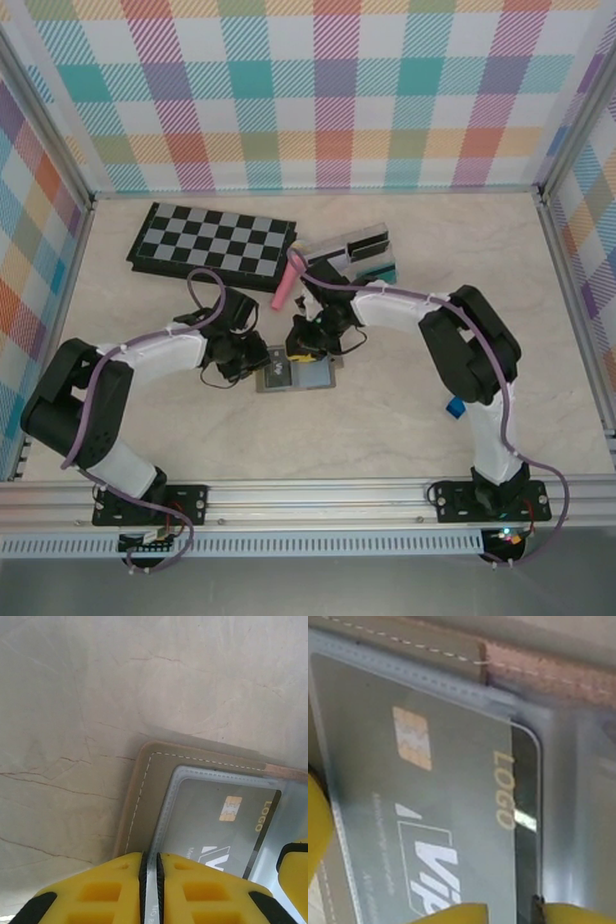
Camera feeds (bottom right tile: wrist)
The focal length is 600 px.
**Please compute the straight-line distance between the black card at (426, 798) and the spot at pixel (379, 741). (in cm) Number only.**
1.4

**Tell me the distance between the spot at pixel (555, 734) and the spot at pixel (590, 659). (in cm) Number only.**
1.2

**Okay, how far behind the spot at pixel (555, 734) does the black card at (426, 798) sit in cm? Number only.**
2.6

